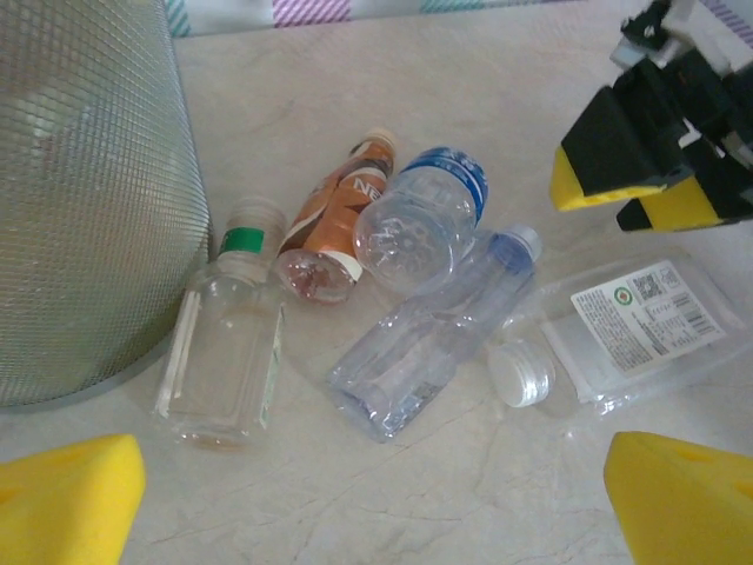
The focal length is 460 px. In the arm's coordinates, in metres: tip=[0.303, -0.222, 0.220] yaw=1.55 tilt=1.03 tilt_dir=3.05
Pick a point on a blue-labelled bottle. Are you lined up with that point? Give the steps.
Blue-labelled bottle: pixel (425, 217)
Spot straight below the gripper: (331, 535)
Gap right in the image ≈ 0.049 m
Gap up in the image ≈ 0.170 m
Image right, in the arm's axes = (cos(yaw), sin(yaw)) = (cos(1.55), sin(1.55)) = (0.021, 1.000)
Image up, in the arm's axes = (-sin(yaw), cos(yaw)) = (-1.000, 0.021)
Move = gap right × image right + gap up × image up = 0.049 × (0.021, 1.000) + 0.170 × (-1.000, 0.021) = (-0.169, 0.053) m
Target = tip + move = (0.303, -0.222) + (-0.169, 0.053) = (0.134, -0.169) m
Length of the move = √((-0.169)² + 0.053²) = 0.177 m
Lined up (within 0.02 m)? 0.177 ≥ 0.02, so no
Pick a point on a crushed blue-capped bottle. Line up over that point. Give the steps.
Crushed blue-capped bottle: pixel (430, 341)
Spot straight below the gripper: (331, 535)
Gap right in the image ≈ 0.065 m
Gap up in the image ≈ 0.121 m
Image right, in the arm's axes = (cos(yaw), sin(yaw)) = (cos(1.55), sin(1.55)) = (0.021, 1.000)
Image up, in the arm's axes = (-sin(yaw), cos(yaw)) = (-1.000, 0.021)
Move = gap right × image right + gap up × image up = 0.065 × (0.021, 1.000) + 0.121 × (-1.000, 0.021) = (-0.120, 0.068) m
Target = tip + move = (0.303, -0.222) + (-0.120, 0.068) = (0.183, -0.154) m
Length of the move = √((-0.120)² + 0.068²) = 0.138 m
Lined up already (within 0.02 m)? 0.138 ≥ 0.02, so no
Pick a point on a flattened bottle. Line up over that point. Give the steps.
Flattened bottle: pixel (635, 318)
Spot straight below the gripper: (331, 535)
Gap right in the image ≈ 0.187 m
Gap up in the image ≈ 0.117 m
Image right, in the arm's axes = (cos(yaw), sin(yaw)) = (cos(1.55), sin(1.55)) = (0.021, 1.000)
Image up, in the arm's axes = (-sin(yaw), cos(yaw)) = (-1.000, 0.021)
Move = gap right × image right + gap up × image up = 0.187 × (0.021, 1.000) + 0.117 × (-1.000, 0.021) = (-0.113, 0.189) m
Target = tip + move = (0.303, -0.222) + (-0.113, 0.189) = (0.190, -0.033) m
Length of the move = √((-0.113)² + 0.189²) = 0.220 m
Lined up already (within 0.02 m)? 0.220 ≥ 0.02, so no
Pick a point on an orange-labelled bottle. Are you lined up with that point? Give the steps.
Orange-labelled bottle: pixel (341, 212)
Spot straight below the gripper: (331, 535)
Gap right in the image ≈ -0.003 m
Gap up in the image ≈ 0.180 m
Image right, in the arm's axes = (cos(yaw), sin(yaw)) = (cos(1.55), sin(1.55)) = (0.021, 1.000)
Image up, in the arm's axes = (-sin(yaw), cos(yaw)) = (-1.000, 0.021)
Move = gap right × image right + gap up × image up = -0.003 × (0.021, 1.000) + 0.180 × (-1.000, 0.021) = (-0.180, 0.001) m
Target = tip + move = (0.303, -0.222) + (-0.180, 0.001) = (0.123, -0.221) m
Length of the move = √((-0.180)² + 0.001²) = 0.180 m
Lined up (within 0.02 m)? 0.180 ≥ 0.02, so no
